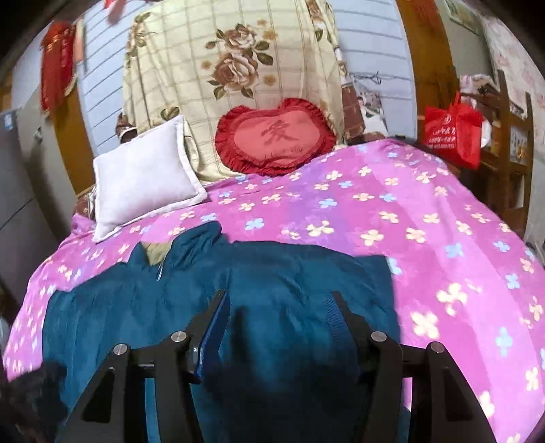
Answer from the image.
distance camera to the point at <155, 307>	23.3 cm
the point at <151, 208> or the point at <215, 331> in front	The point at <215, 331>
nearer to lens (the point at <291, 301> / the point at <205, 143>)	The point at <291, 301>
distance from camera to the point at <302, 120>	72.7 cm
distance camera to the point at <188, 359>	6.6 cm
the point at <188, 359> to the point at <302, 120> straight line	85.7 cm
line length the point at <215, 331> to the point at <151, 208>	61.8 cm
